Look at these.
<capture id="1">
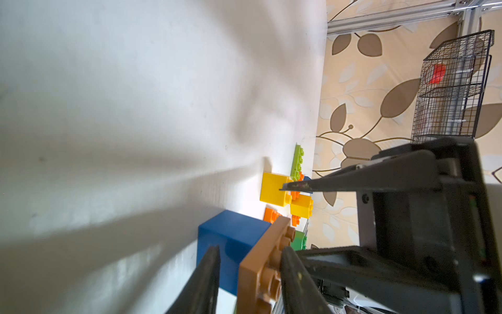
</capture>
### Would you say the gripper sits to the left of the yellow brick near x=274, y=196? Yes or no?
Yes

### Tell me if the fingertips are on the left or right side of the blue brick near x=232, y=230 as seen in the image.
right

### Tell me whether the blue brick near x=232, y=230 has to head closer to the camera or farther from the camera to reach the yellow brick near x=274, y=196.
farther

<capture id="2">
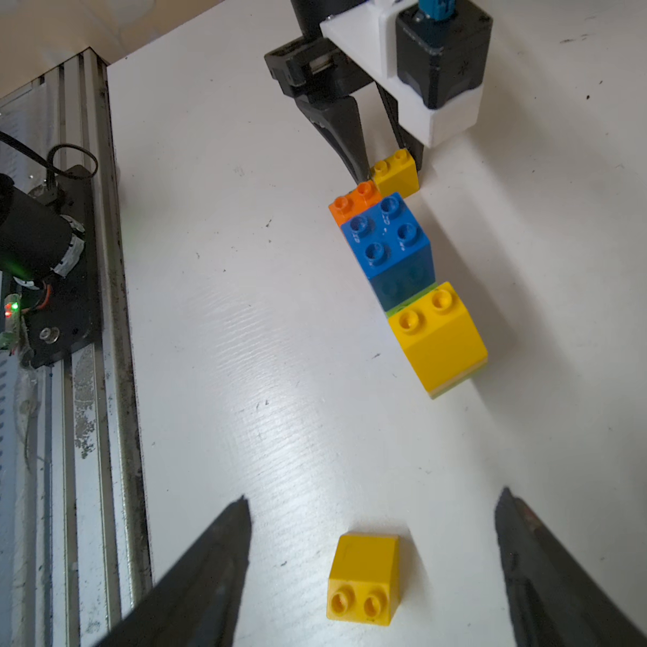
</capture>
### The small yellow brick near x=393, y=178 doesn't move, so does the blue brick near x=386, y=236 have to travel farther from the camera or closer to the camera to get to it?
farther

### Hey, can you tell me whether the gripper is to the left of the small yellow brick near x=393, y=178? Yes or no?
Yes

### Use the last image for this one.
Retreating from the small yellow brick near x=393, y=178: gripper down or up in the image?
down

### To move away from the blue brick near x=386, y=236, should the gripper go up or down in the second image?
down

